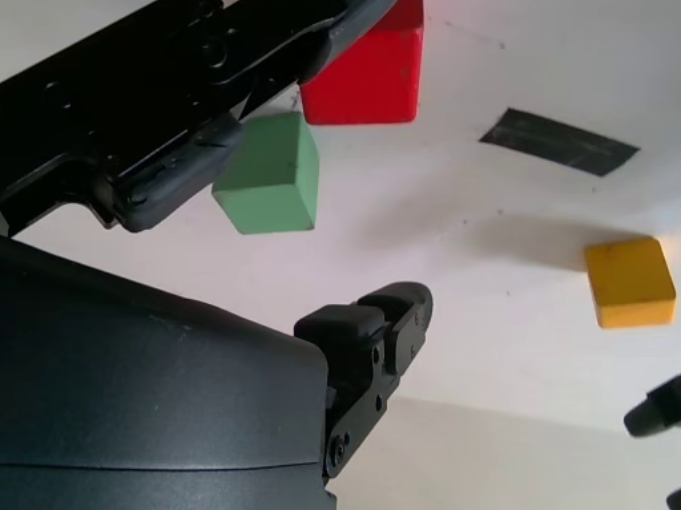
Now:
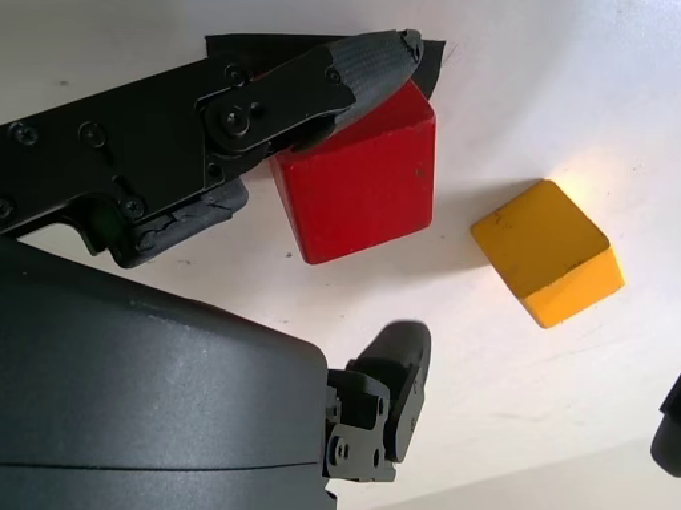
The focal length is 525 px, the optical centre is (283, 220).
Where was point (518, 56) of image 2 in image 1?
[679, 168]
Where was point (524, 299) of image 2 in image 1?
[600, 307]
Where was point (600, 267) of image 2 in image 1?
[661, 308]
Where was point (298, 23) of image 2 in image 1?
[561, 115]
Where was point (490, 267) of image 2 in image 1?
[584, 275]
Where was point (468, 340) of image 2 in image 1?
[536, 313]
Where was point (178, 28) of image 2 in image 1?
[496, 99]
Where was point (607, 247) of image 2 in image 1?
[672, 298]
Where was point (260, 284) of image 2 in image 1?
[435, 231]
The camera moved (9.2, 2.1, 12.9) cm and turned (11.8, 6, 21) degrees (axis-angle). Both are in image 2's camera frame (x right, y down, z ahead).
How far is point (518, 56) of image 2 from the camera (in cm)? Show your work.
In image 1: (679, 168)
Lens distortion: small
Without the rotation = (679, 168) rotated by (-11.8, -6, -21) degrees = (570, 157)
Parallax in y = 157 - 56 = 101 px
Pixels from centre = 157 - 220 = -63 px
Depth = (focal length * move down - pixels from centre * move ahead) / parallax = (525 * 2.1 - (-63) * 12.9) / 101 = (1102.5 - (-812.7)) / 101 = 1915.2 / 101 = 19.0 cm
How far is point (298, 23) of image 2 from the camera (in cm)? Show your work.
In image 1: (561, 115)
Lens distortion: small
Without the rotation = (561, 115) rotated by (-11.8, -6, -21) degrees = (455, 149)
Parallax in x = 455 - 298 = 157 px
Pixels from centre = 455 - 283 = 172 px
Depth = (focal length * move right - pixels from centre * move ahead) / parallax = (525 * 9.2 - 172 * 12.9) / 157 = (4830 - 2218.8) / 157 = 2611.2 / 157 = 16.6 cm
